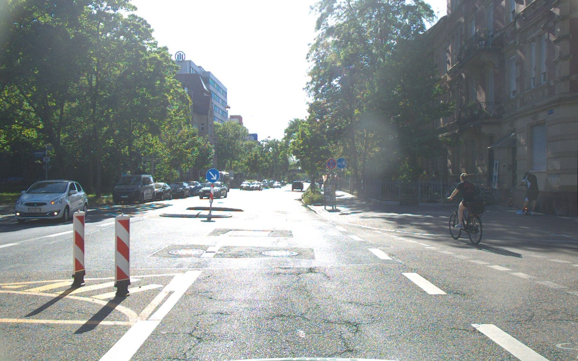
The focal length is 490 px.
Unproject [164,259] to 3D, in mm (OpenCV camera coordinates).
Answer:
(-2528, 1528, 9508)

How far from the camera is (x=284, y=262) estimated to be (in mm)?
9165

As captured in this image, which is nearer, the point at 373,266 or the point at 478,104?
the point at 373,266

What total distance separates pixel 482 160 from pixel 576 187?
9791mm

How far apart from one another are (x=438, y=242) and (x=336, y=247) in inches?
116

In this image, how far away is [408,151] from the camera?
2836cm

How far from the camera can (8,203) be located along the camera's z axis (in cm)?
2958

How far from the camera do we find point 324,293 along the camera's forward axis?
6.62 meters

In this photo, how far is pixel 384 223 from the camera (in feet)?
57.8

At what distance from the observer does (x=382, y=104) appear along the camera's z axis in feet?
103

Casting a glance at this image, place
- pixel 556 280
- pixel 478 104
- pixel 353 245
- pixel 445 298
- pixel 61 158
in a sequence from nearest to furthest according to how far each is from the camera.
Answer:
1. pixel 445 298
2. pixel 556 280
3. pixel 353 245
4. pixel 478 104
5. pixel 61 158

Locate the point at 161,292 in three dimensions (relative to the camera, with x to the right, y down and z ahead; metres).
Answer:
(-1.79, 1.48, 6.56)

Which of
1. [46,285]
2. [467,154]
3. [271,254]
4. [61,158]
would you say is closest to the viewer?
[46,285]

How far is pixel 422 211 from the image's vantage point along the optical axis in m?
22.1

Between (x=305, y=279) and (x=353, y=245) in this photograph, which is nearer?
(x=305, y=279)

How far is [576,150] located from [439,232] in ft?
25.5

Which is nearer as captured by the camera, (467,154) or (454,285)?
(454,285)

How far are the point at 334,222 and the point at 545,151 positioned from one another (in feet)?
32.1

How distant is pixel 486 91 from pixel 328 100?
61.0 ft

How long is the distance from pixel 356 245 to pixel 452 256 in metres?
2.34

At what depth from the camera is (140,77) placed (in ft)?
105

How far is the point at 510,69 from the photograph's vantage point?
2455 centimetres

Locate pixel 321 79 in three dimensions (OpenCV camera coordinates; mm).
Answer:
(2405, -8014, 41484)
